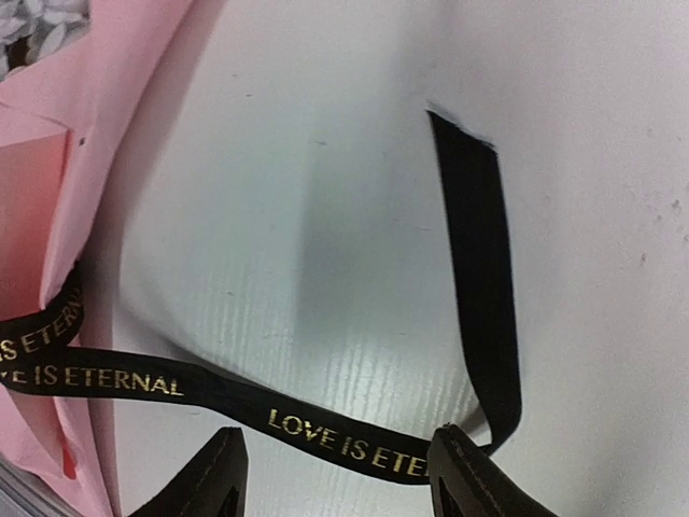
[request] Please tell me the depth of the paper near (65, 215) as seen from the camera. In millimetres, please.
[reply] 130 millimetres.
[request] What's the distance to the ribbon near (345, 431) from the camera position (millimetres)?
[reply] 162 millimetres.
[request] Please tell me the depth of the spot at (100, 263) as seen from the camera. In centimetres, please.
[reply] 17.8 centimetres.
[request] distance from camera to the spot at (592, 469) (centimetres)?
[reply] 14.4 centimetres.
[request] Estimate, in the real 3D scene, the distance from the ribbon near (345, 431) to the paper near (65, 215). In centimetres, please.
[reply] 16.0 centimetres.
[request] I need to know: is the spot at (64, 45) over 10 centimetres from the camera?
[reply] Yes.
